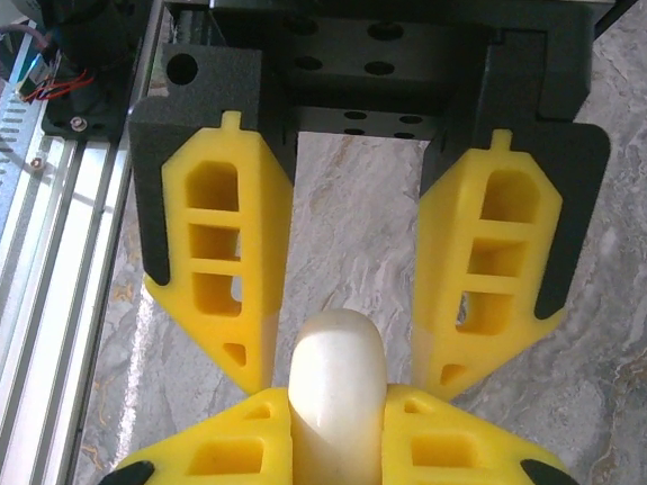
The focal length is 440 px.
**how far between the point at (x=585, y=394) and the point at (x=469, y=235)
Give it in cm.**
35.4 centimeters.

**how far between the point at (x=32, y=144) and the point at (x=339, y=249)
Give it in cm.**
30.7 centimeters.

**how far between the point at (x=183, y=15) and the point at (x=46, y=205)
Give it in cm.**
37.9 centimeters.

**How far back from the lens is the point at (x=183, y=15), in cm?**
8.7 centimeters.

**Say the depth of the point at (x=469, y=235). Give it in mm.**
87 millimeters.

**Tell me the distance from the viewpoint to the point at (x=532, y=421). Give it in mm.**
348 millimeters.

